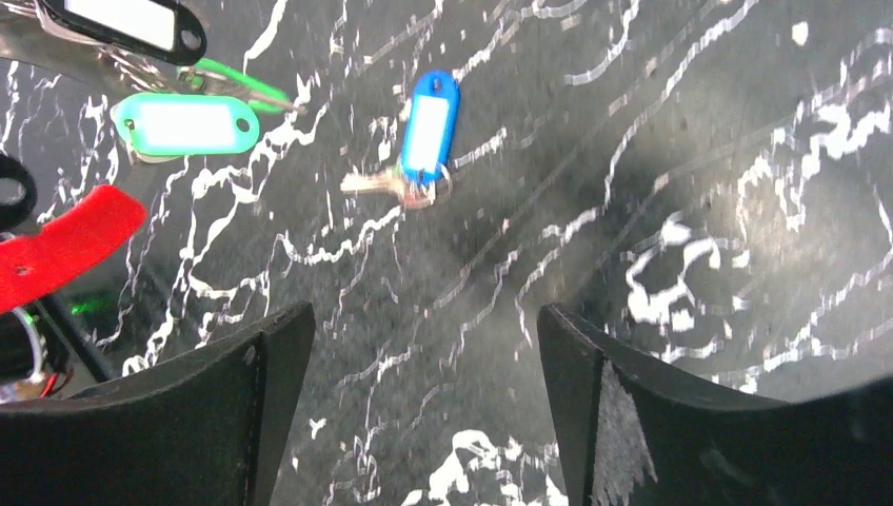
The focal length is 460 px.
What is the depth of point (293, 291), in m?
0.26
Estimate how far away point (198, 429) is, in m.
0.08
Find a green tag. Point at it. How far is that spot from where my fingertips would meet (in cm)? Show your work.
Where the fingertips would meet: pixel (423, 311), depth ≈ 14.9 cm
Green tag: pixel (169, 123), depth ≈ 14.7 cm
Ahead = object depth - fingertip depth = 14.7 - 14.9 = -0.2 cm
Right of the fingertips ≈ -8.3 cm
Down from the fingertips ≈ -6.1 cm
Total distance = √(ahead² + right² + down²) = √((-0.2)² + (-8.3)² + (-6.1)²) = 10.3 cm
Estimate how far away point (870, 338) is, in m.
0.15
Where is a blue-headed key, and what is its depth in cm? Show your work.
Pixel: (425, 142)
Edge pixels: (419, 186), (441, 71)
Span in the image = √((441 - 419)² + (186 - 71)²) = 117 px
Real span ≈ 5.0 cm
Distance = focal length · real span / span in the image = 460 · 5.0 / 117 = 19.7 cm
